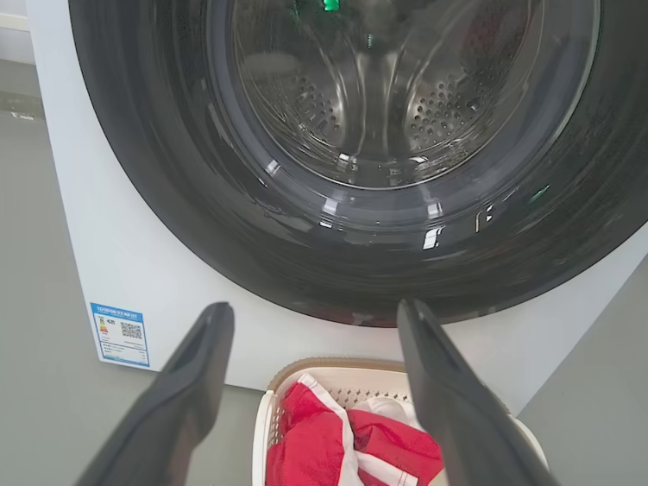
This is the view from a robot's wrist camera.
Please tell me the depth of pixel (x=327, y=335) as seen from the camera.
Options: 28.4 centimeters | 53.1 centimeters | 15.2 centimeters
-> 53.1 centimeters
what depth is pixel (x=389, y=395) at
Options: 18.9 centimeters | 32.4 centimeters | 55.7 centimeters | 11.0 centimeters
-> 55.7 centimeters
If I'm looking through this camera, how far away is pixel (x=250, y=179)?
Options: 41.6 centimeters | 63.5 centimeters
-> 41.6 centimeters
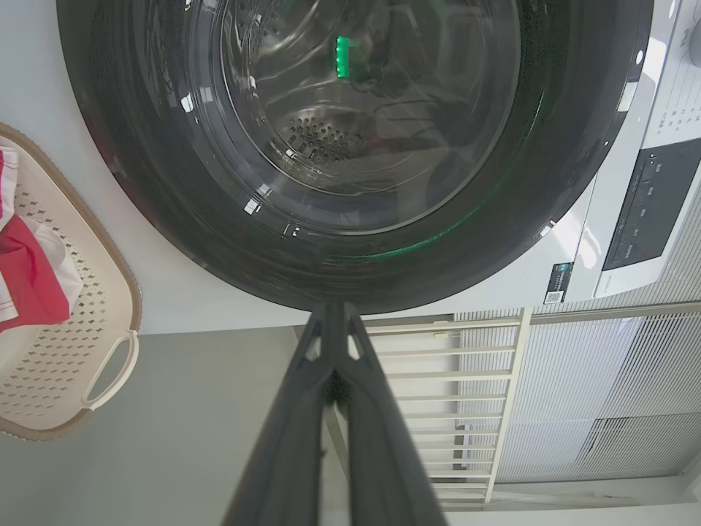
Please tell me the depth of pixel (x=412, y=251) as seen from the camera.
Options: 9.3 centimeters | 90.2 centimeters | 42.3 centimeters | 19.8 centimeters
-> 42.3 centimeters
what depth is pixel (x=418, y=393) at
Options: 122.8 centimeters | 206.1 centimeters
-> 206.1 centimeters
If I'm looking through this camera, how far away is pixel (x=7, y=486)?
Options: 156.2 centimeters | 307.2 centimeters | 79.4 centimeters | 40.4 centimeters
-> 40.4 centimeters
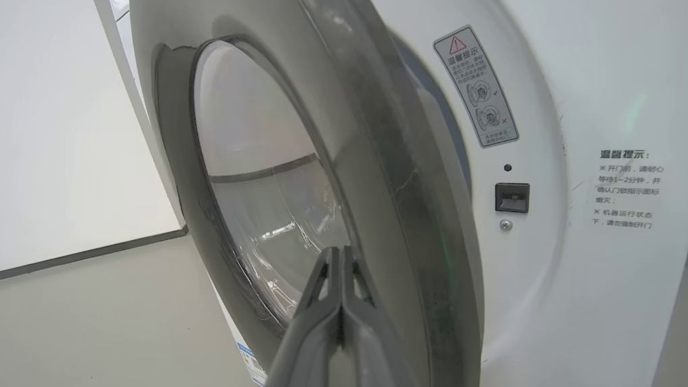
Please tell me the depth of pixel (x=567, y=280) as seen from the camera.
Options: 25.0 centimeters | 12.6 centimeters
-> 25.0 centimeters
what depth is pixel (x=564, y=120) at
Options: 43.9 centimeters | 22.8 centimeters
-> 22.8 centimeters
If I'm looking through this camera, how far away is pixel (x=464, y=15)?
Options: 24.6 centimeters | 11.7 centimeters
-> 24.6 centimeters
